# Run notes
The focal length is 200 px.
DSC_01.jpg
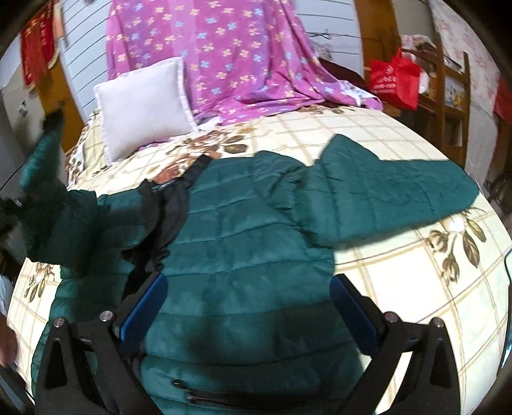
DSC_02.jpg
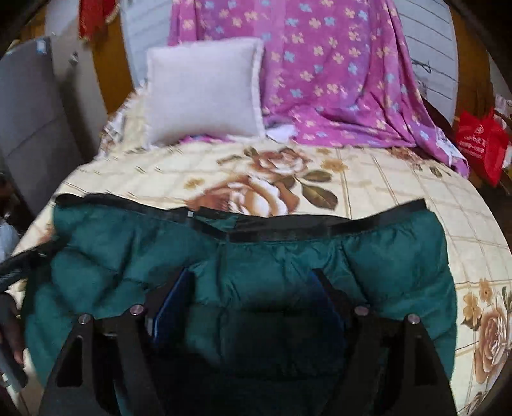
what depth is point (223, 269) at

146 millimeters

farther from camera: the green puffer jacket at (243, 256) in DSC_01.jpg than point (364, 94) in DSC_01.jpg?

nope

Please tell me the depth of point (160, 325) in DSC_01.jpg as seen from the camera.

159 millimeters

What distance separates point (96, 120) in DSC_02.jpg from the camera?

1025 millimeters

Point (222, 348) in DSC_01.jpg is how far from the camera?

139 millimeters

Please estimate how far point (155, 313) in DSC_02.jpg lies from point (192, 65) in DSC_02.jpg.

656 millimeters

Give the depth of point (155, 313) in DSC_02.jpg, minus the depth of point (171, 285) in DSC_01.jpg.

-128 millimeters

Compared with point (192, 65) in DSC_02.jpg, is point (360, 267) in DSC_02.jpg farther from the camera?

nope

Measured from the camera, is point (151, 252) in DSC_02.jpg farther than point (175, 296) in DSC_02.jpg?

yep

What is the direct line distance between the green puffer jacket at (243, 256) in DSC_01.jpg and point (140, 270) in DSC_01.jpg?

130 millimeters

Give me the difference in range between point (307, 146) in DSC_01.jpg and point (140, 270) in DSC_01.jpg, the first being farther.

184 millimeters

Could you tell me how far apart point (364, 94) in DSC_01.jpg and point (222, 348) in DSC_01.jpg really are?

1014 millimeters

